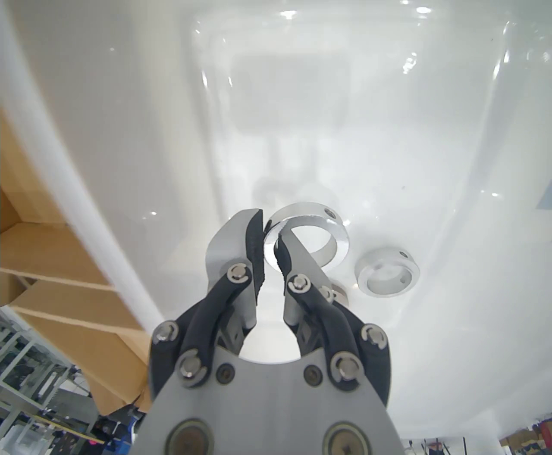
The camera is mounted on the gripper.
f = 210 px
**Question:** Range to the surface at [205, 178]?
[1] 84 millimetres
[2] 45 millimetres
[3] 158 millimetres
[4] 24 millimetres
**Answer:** [3] 158 millimetres

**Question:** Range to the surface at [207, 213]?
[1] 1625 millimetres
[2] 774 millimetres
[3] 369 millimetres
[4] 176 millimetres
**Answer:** [4] 176 millimetres

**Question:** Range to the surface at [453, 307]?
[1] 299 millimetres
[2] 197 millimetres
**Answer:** [2] 197 millimetres

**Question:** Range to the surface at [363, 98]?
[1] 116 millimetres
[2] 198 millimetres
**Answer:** [1] 116 millimetres

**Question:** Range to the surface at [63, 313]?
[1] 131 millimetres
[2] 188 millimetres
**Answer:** [2] 188 millimetres

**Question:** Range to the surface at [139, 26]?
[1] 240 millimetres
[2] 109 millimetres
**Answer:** [2] 109 millimetres

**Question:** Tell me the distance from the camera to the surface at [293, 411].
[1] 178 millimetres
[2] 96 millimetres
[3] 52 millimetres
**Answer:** [3] 52 millimetres

